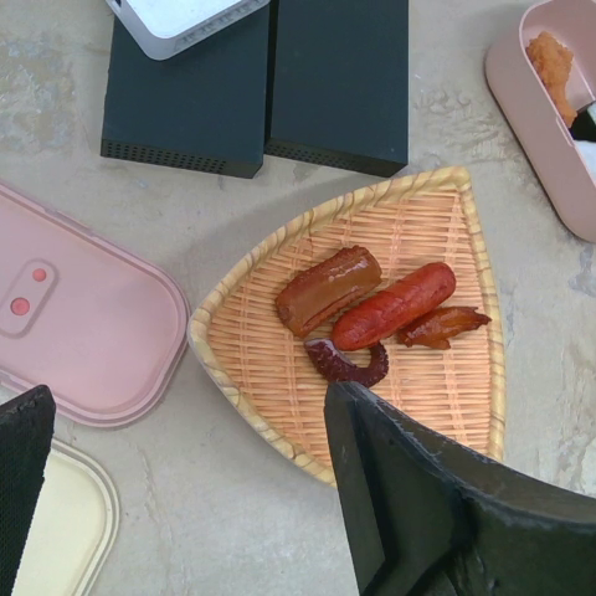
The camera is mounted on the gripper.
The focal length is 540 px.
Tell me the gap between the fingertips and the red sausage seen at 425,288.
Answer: roughly 235 mm
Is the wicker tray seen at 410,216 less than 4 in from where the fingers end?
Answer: no
